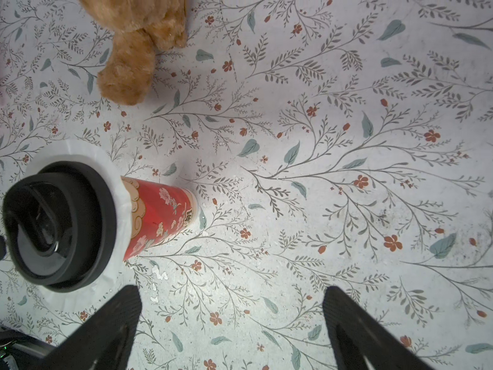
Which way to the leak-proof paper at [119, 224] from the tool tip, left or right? To reach the leak-proof paper at [119, 224], the hand has to go left.
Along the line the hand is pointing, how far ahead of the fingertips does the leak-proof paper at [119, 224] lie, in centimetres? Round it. Counting only the direction the gripper points, the leak-proof paper at [119, 224] is ahead of the jaw tips by 6 cm.
